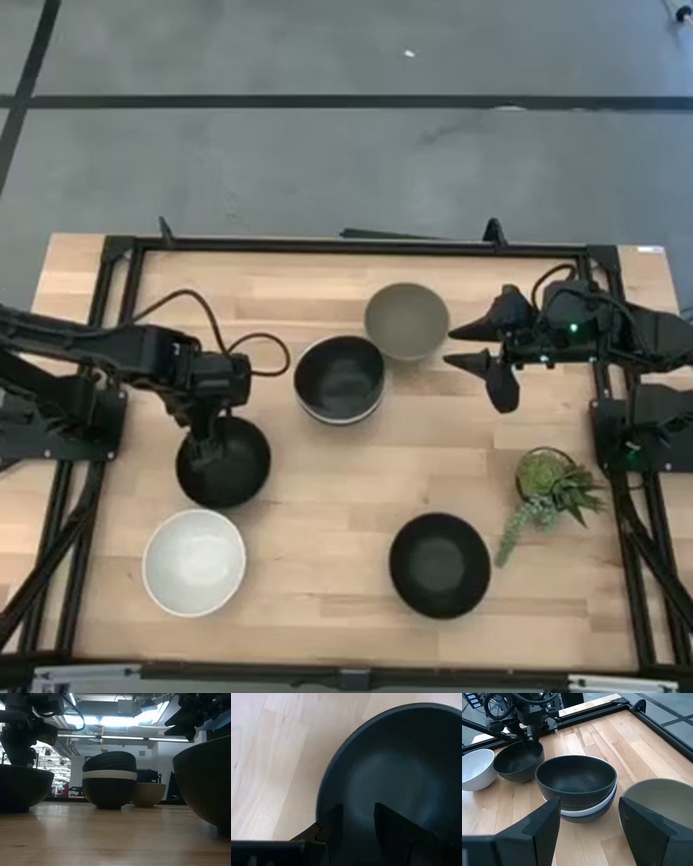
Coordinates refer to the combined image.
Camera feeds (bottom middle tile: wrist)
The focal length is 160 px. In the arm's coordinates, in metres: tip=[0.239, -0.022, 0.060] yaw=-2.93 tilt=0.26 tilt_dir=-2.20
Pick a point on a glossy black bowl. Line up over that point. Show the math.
Glossy black bowl: at (413, 775)
Where the gripper would land: (346, 795)
Offset right in the picture ≈ 0.069 m
Offset up in the picture ≈ 0.016 m
Picture right, in the arm's axes = (cos(yaw), sin(yaw)) = (cos(-2.93), sin(-2.93)) = (-0.978, -0.210)
Picture up, in the arm's axes = (-sin(yaw), cos(yaw)) = (0.210, -0.978)
Move = offset right × picture right + offset up × picture up = 0.069 × (-0.978, -0.210) + 0.016 × (0.210, -0.978) = (-0.064, -0.030) m
Goal = tip + move = (0.239, -0.022) + (-0.064, -0.030) = (0.175, -0.052) m
Distance to move = √((-0.064)² + (-0.030)²) = 0.071 m
Lined up already (within 0.02 m)? 0.071 ≥ 0.02, so no
